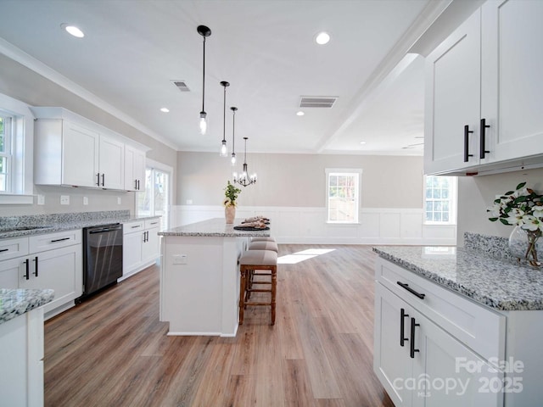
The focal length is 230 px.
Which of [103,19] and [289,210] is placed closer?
[103,19]

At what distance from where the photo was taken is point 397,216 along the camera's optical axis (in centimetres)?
640

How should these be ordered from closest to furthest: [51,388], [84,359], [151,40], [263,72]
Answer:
1. [51,388]
2. [84,359]
3. [151,40]
4. [263,72]

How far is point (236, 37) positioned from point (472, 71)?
1.89 meters

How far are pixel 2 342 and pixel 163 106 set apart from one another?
3.83 m

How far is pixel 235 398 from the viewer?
1409 mm

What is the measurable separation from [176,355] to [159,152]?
4839mm

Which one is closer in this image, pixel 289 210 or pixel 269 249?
pixel 269 249

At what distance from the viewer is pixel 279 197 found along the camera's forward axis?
21.4 ft

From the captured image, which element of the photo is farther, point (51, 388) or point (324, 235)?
point (324, 235)

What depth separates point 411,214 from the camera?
20.9 feet

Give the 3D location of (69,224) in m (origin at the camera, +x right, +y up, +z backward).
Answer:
(-2.49, -0.26, -2.78)

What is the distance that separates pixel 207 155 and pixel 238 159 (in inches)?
36.1

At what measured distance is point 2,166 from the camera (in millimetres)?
2363

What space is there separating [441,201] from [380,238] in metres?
2.04

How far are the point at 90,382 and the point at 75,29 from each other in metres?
2.91

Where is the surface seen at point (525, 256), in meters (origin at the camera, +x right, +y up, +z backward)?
(1.24, -0.26, -1.10)

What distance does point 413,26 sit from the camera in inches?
76.6

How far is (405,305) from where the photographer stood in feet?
3.76

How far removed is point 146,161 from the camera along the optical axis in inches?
188

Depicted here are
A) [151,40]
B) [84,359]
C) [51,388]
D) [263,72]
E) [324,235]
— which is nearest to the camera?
[51,388]

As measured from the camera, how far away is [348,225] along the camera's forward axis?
21.1ft

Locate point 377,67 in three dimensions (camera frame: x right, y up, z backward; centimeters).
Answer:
(119, 153, -253)
